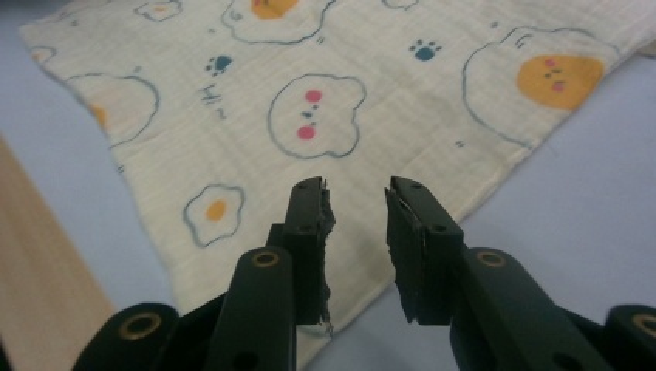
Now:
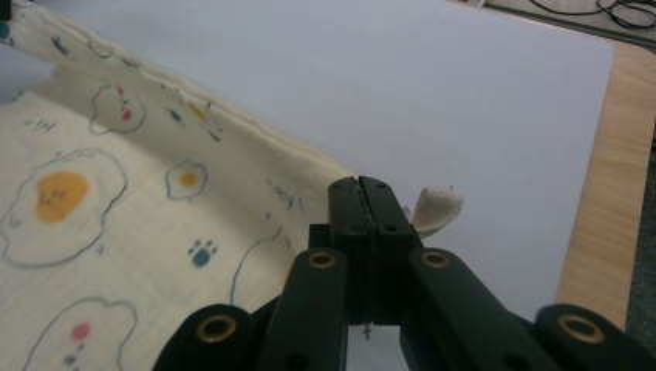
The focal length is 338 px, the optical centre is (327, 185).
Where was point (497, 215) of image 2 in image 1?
out of view
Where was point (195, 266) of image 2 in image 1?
[419, 60]
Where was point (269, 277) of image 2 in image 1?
[498, 75]
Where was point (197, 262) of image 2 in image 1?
[420, 56]
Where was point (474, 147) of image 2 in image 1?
out of view
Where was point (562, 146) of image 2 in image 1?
out of view
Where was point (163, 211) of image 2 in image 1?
[379, 15]
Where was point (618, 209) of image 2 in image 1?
out of view
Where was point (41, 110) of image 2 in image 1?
out of view
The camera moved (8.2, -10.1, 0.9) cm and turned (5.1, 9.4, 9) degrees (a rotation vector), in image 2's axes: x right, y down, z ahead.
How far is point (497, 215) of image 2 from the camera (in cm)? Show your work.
Match in image 1: out of view, so can't triangulate
Depth by eye ≈ 19.8 cm
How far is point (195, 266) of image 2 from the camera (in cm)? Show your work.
Match in image 1: (419, 60)
Lens distortion: small
Without the rotation = (419, 60) rotated by (-5.1, -9.4, -9) degrees = (343, 88)
Shift in y = 88 − 266 = -178 px
Pixels from centre = 88 − 185 = -97 px
Depth = (focal length × move down − pixels from centre × move ahead) / shift = (338 × (-10.1) − (-97) × 0.9) / (-178) = (-3413.8 − (-87.3)) / (-178) = -3326.5 / (-178) = 18.7 cm
